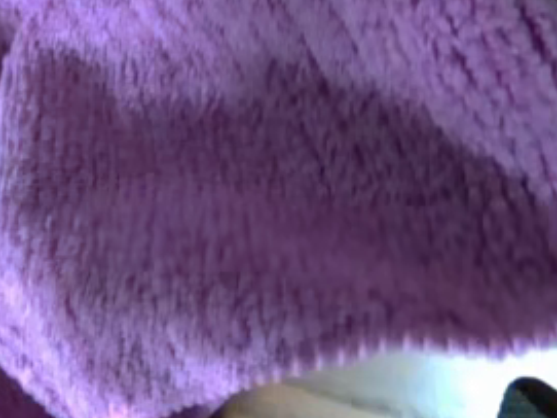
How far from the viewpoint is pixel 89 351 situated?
116mm

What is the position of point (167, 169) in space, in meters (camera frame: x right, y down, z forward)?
(-0.021, -0.007, 0.121)

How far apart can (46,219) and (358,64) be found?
63 millimetres

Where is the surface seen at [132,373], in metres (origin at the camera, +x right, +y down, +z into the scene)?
(-0.025, 0.028, 0.113)

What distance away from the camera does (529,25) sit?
0.09 m

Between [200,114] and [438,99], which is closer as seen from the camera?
[438,99]

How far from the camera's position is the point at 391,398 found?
0.459 feet

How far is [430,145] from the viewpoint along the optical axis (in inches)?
4.01

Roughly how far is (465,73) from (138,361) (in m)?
0.07

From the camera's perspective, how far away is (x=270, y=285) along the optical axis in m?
0.10

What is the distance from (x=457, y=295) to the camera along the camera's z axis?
97mm

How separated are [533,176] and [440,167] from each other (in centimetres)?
1.3

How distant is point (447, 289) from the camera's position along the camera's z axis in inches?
3.86

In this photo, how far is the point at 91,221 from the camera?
12.0 centimetres

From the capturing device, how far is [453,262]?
99mm

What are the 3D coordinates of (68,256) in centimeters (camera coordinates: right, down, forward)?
(-3.8, 0.9, 11.8)

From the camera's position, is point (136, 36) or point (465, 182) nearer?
point (465, 182)

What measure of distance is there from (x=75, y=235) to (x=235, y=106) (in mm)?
38

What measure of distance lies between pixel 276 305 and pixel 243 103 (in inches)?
1.45

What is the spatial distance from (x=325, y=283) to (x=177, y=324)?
0.083ft

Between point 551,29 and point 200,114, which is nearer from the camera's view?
point 551,29
